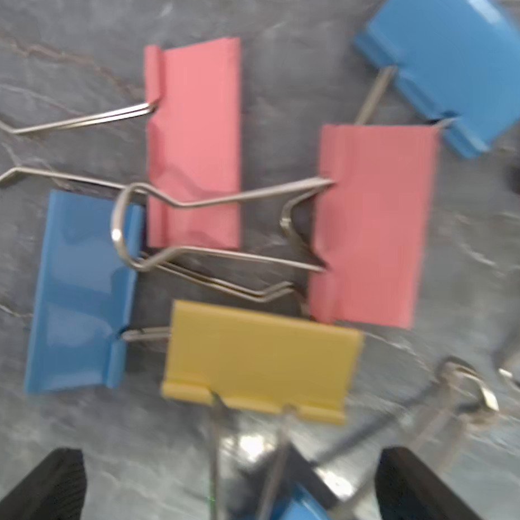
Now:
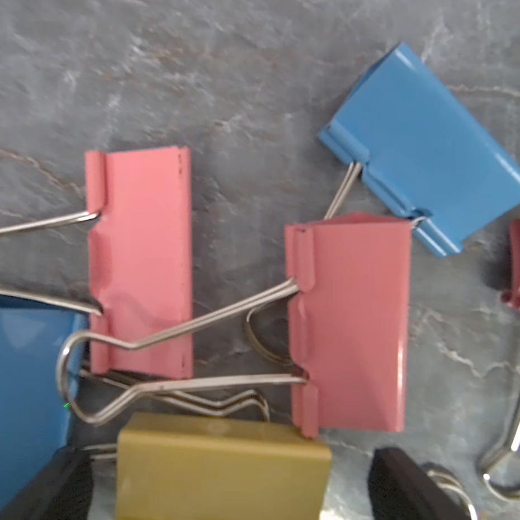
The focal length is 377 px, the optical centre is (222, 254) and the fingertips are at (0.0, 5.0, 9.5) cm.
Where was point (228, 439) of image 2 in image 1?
[270, 314]
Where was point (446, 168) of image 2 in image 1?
[476, 66]
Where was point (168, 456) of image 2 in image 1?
[216, 325]
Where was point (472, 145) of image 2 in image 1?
[502, 42]
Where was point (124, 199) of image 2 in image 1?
[179, 92]
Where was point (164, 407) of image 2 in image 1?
[211, 293]
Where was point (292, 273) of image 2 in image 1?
[324, 169]
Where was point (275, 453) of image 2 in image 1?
[310, 329]
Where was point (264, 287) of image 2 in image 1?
[299, 179]
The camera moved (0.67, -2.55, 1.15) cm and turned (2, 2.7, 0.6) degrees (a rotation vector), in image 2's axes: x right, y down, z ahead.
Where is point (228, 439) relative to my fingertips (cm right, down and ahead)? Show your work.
In image 1: (270, 314)
Lens distortion: small
Without the rotation = (270, 314) rotated by (-2, -2.7, -0.6) degrees = (253, 327)
Parallax in y = 327 - 439 = -112 px
Pixels from centre = 327 - 254 = 73 px
Depth = (focal length * move down - pixels from centre * move ahead) / parallax = (377 * (-2.55) - 73 * 1.15) / (-112) = (-961.35 - 83.95) / (-112) = -1045.3 / (-112) = 9.3 cm
Right of the camera ~ 0.1 cm
Down from the camera ~ 4.3 cm
Offset = (right, down, depth) - fingertips = (0.1, 4.3, 9.3) - (0.0, 5.0, 9.5) = (0.1, -0.7, -0.2) cm
Is that point where the fingertips would close? yes
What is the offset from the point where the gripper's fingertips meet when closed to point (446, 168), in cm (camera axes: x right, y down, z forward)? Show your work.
In image 1: (476, 66)
Lens distortion: small
Without the rotation = (476, 66) rotated by (-2, -2.7, -0.6) degrees = (445, 85)
Parallax in y = 85 - 168 = -83 px
Pixels from centre = 85 - 254 = -169 px
Depth = (focal length * move down - pixels from centre * move ahead) / parallax = (377 * (-2.55) - (-169) * 1.15) / (-83) = (-961.35 - (-194.35)) / (-83) = -767 / (-83) = 9.2 cm
Right of the camera = (x - centre x) * depth / focal length = (446 - 222) * 9.2 / 377 = 5.5 cm
Down from the camera = (y - centre y) * depth / focal length = (168 - 254) * 9.2 / 377 = -2.1 cm
Offset = (right, down, depth) - fingertips = (5.5, -2.1, 9.2) - (0.0, 5.0, 9.5) = (5.5, -7.1, -0.3) cm
Is that point where the fingertips would close? no
